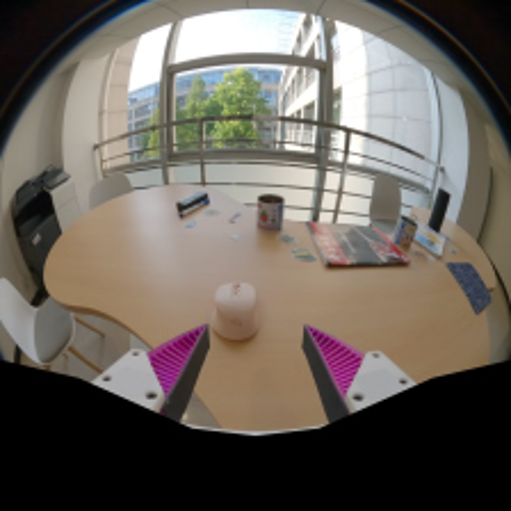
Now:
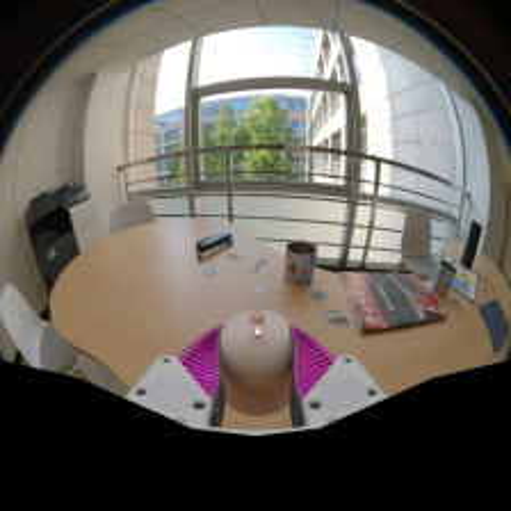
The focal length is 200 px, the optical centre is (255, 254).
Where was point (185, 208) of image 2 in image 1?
[160, 179]
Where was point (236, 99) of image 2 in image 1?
[209, 72]
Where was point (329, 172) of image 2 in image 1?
[301, 140]
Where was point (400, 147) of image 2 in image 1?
[375, 120]
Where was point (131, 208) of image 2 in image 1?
[108, 183]
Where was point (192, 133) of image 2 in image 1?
[167, 107]
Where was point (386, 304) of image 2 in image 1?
[349, 247]
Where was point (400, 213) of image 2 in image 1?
[369, 180]
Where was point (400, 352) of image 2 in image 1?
[363, 285]
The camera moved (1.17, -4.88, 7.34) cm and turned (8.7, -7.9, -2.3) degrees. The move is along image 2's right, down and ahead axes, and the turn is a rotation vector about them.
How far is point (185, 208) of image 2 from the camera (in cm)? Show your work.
Same point in image 1: (160, 179)
Lens distortion: too large to triangulate
Depth ≈ 196.2 cm
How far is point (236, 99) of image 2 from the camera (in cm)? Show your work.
Same point in image 1: (209, 72)
Lens distortion: too large to triangulate
Depth ≈ 138.4 cm
